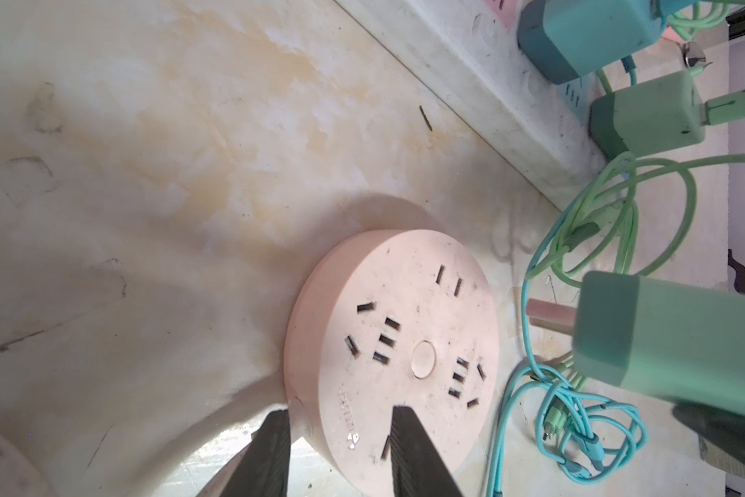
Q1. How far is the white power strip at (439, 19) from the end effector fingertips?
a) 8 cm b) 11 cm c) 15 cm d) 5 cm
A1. c) 15 cm

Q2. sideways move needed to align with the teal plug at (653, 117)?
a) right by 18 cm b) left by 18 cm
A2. a) right by 18 cm

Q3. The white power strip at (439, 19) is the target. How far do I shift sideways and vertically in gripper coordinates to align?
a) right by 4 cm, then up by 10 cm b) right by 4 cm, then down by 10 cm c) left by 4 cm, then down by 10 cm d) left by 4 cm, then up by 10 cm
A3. a) right by 4 cm, then up by 10 cm

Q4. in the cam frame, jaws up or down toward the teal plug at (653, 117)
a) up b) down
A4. a) up

